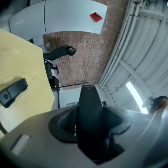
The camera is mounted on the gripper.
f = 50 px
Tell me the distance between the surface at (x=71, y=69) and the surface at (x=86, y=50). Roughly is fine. Looks like 3 ft.
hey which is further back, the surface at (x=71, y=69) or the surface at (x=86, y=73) Farther: the surface at (x=86, y=73)
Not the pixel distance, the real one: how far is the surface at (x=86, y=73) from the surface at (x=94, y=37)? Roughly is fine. roughly 4 ft
